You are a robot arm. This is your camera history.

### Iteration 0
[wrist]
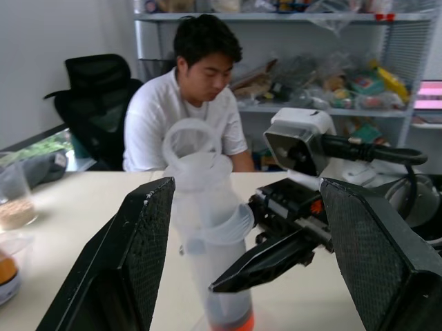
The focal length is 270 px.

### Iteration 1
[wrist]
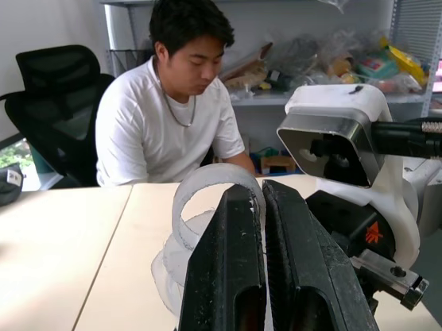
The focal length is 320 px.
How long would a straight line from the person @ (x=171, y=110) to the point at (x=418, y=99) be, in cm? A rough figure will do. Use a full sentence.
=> The point at (x=418, y=99) lies at a distance from the person @ (x=171, y=110) of about 116 cm.
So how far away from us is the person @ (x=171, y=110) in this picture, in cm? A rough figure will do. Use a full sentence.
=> The estimated depth of the person @ (x=171, y=110) from the camera is 91 cm.
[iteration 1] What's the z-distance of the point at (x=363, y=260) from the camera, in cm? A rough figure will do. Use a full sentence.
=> Judging by eye, the point at (x=363, y=260) is 14 cm from the camera.
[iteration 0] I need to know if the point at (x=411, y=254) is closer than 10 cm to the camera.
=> Yep.
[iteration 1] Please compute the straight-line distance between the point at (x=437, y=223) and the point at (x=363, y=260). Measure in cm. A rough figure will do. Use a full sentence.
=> The distance of the point at (x=437, y=223) from the point at (x=363, y=260) is about 11 cm.
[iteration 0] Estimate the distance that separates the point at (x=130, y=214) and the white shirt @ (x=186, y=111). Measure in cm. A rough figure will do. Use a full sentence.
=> Measured in 3D, the distance from the point at (x=130, y=214) to the white shirt @ (x=186, y=111) is 89 cm.
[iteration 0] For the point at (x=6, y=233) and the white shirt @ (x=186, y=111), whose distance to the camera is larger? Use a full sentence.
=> Ranking the point at (x=6, y=233) and the white shirt @ (x=186, y=111) by depth, the farther comes out as the white shirt @ (x=186, y=111).
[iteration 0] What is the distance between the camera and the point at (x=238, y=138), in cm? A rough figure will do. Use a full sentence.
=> The point at (x=238, y=138) has a depth from the camera of 110 cm.
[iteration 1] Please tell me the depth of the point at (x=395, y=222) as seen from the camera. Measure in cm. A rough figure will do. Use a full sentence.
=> The distance between the lens and the point at (x=395, y=222) is 16 cm.
